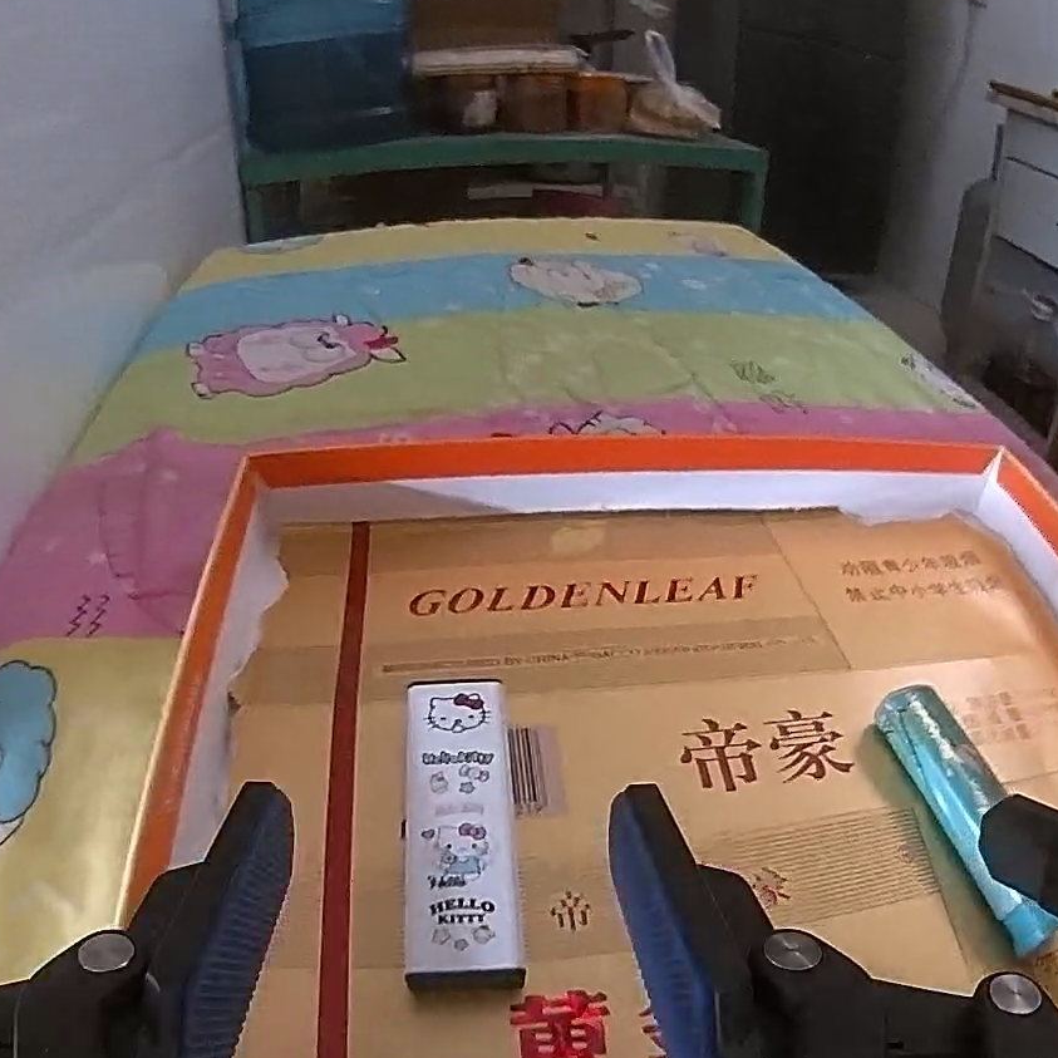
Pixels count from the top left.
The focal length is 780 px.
<question>Along the camera's depth axis, is the colourful cartoon cloth at (x=453, y=326) closer or farther than the orange-rimmed box at (x=369, y=485)?</question>
<answer>farther</answer>
<question>Is it left or right that the orange-rimmed box at (x=369, y=485) needs to move in order to be horizontally centred in the image?</question>
<answer>right</answer>
<question>Compared with 0.01 m, is the silver Hello Kitty lighter narrower?</question>
<answer>no</answer>
